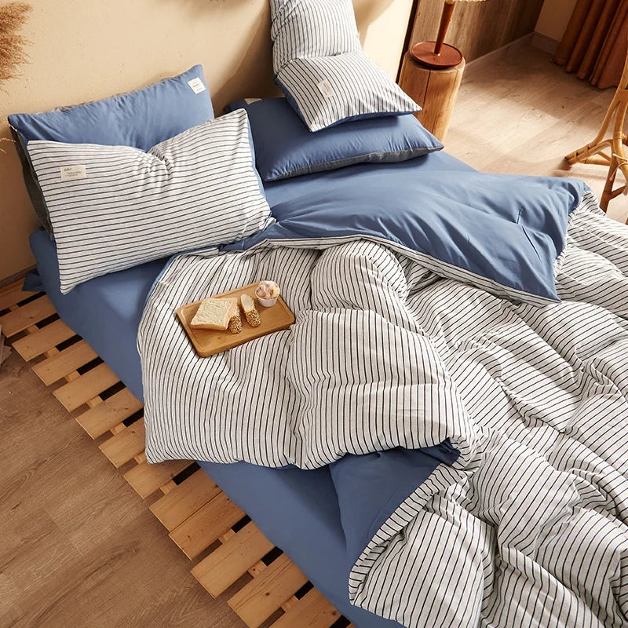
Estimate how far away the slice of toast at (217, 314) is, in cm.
172.2
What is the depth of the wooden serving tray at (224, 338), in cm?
173.6
